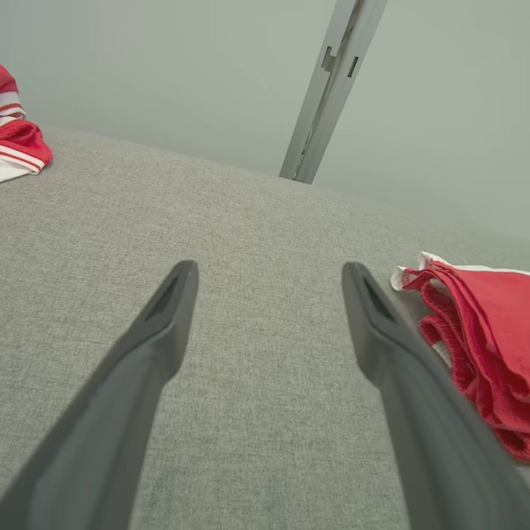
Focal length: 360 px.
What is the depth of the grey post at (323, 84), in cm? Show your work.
Actual size ≈ 7.7 cm
Edges: (310, 80), (349, 93)
Size in pixels = √((349 - 310)² + (93 - 80)²) = 41 px
Depth = focal length · actual size / size in pixels = 360 · 7.7 / 41 = 67.6 cm
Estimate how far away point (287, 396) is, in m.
0.197
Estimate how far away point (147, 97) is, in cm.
64.2
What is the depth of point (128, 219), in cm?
27.8
